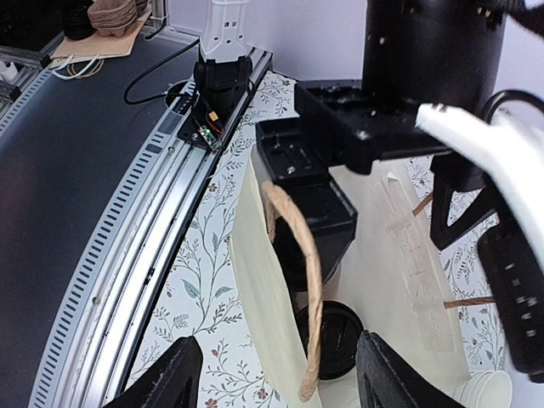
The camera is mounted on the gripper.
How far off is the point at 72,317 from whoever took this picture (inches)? 13.0 in
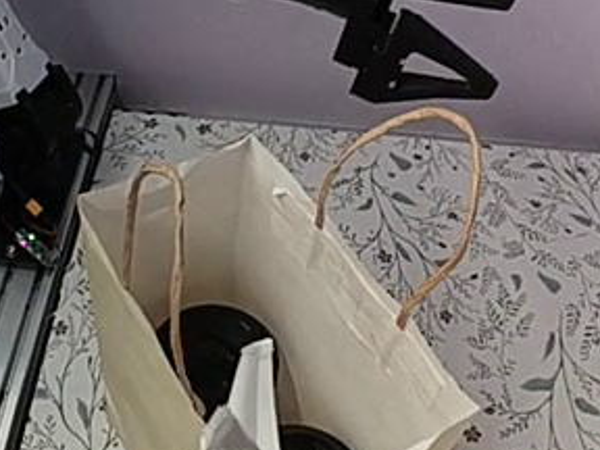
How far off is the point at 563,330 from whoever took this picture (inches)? 27.2 in
